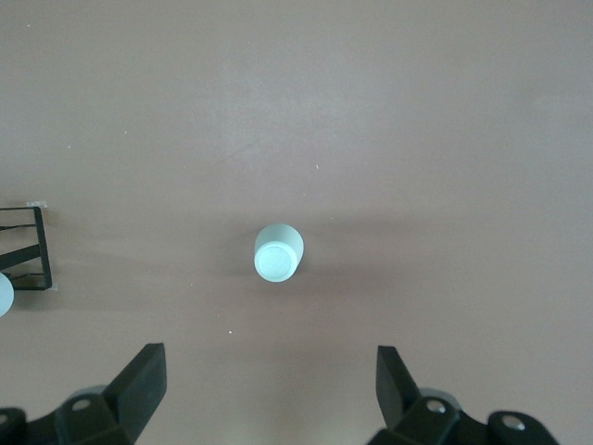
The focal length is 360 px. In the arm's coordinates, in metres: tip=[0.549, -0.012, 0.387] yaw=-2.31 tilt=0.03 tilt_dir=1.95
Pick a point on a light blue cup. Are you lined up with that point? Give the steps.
Light blue cup: pixel (279, 241)
Where the gripper would land: (293, 225)
Offset right in the image ≈ -0.016 m
Offset up in the image ≈ -0.008 m
Image right, in the arm's axes = (cos(yaw), sin(yaw)) = (cos(-2.31), sin(-2.31)) = (-0.674, -0.739)
Image up, in the arm's axes = (-sin(yaw), cos(yaw)) = (0.739, -0.674)
Move = offset right × image right + offset up × image up = -0.016 × (-0.674, -0.739) + (-0.008) × (0.739, -0.674) = (0.005, 0.017) m
Target = tip + move = (0.549, -0.012) + (0.005, 0.017) = (0.554, 0.005) m
Distance to move = √(0.005² + 0.017²) = 0.018 m
Lined up (within 0.02 m)? 0.018 < 0.02, so yes
